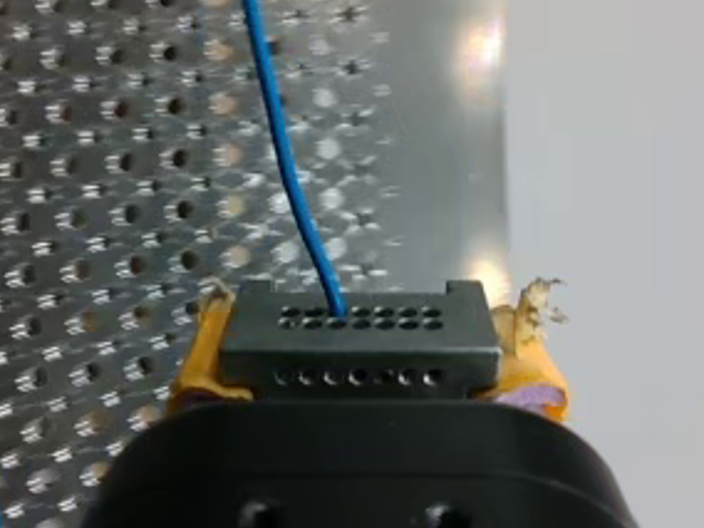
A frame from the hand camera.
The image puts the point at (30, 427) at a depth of 29.0 cm.
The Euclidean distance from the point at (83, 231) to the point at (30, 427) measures 7.9 cm.
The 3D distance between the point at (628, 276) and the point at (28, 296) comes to 24.5 cm.
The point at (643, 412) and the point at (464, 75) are 16.5 cm apart.
